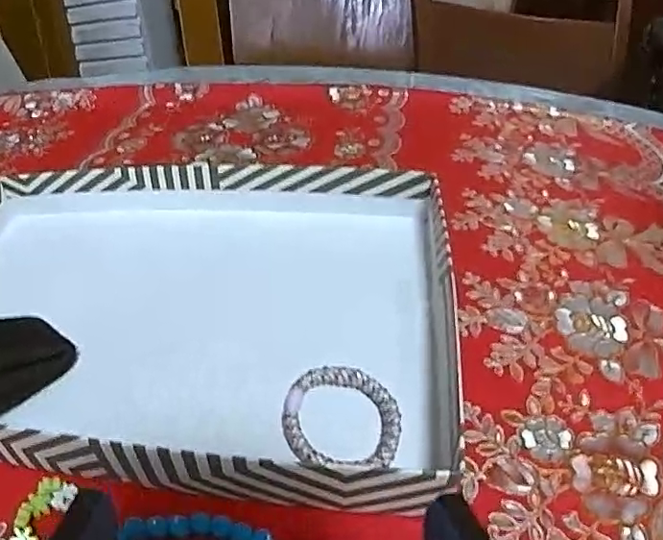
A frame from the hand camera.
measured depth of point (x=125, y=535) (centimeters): 20.6
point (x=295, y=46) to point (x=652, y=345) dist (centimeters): 91.6
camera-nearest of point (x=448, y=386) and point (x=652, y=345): point (x=448, y=386)
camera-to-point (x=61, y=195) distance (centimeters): 41.0
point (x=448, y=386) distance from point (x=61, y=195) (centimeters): 31.6
